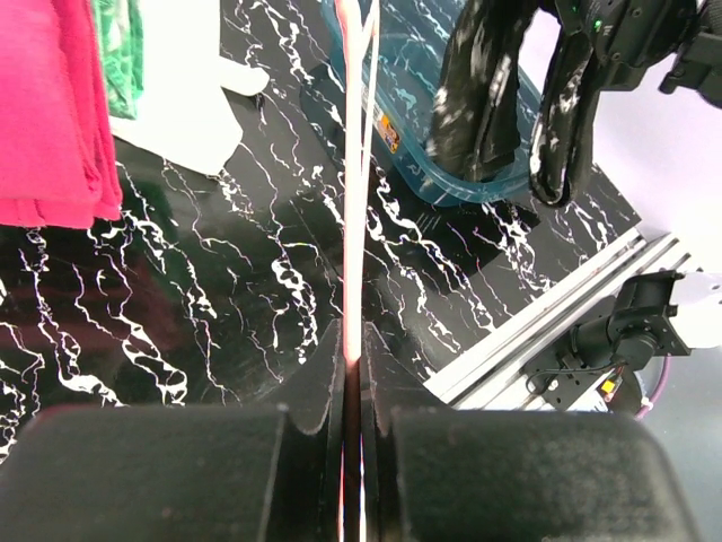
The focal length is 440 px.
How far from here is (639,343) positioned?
0.451m

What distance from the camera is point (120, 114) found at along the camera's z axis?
1.270 feet

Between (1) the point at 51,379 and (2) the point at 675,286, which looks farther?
(2) the point at 675,286

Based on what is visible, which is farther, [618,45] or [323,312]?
[323,312]

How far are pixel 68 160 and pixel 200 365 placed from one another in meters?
0.230

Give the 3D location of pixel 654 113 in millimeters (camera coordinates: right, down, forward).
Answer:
(442, -244, 658)

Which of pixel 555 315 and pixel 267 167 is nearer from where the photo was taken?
pixel 267 167

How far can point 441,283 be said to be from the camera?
54.9cm

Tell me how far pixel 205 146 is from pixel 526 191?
454 millimetres

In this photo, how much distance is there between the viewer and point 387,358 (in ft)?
0.347

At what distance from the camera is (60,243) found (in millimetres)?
431

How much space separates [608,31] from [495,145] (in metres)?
0.222

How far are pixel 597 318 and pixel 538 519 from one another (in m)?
0.585

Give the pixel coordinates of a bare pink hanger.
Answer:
(354, 215)

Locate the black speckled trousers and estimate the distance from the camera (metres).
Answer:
[496, 90], 0.463 metres

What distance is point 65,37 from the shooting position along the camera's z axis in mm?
218

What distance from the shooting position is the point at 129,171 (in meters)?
0.482

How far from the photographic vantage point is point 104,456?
0.031 metres

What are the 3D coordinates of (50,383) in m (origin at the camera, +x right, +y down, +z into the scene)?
(-0.275, 0.095, 0.383)
